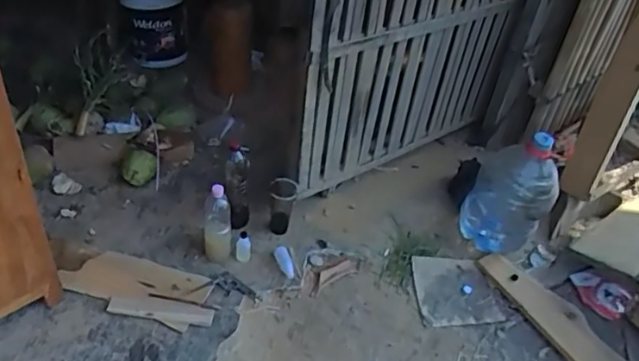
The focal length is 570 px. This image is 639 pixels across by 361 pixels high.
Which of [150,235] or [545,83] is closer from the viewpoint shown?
[150,235]

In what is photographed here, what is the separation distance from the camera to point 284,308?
1568 mm

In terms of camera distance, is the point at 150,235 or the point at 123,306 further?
the point at 150,235

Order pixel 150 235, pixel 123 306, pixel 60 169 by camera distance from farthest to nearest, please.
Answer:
pixel 60 169 > pixel 150 235 > pixel 123 306

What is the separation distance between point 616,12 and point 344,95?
2.958ft

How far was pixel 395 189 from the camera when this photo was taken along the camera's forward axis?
1894 mm

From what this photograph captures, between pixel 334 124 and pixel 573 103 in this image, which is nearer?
pixel 334 124

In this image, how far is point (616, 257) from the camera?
1817 mm

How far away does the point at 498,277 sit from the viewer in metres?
1.751

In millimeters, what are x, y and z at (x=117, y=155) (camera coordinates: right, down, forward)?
(-664, -80, 1817)

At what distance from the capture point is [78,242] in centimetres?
160.2

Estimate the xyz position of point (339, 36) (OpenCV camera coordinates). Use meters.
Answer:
(0.047, -0.362, 1.440)

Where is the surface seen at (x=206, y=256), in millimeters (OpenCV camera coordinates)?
(-326, 216, 1605)

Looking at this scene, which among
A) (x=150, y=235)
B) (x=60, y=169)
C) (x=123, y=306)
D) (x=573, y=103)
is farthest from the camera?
(x=573, y=103)

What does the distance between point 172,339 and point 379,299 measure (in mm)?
600

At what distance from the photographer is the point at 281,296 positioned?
1583mm

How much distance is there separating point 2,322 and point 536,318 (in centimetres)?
146.4

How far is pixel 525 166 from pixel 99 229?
125.3 cm

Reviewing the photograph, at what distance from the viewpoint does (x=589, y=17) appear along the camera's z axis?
188.2cm

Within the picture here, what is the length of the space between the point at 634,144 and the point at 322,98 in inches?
53.13

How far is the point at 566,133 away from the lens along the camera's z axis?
2.145m

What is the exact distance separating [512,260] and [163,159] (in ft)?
3.843

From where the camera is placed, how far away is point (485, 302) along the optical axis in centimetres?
170.5
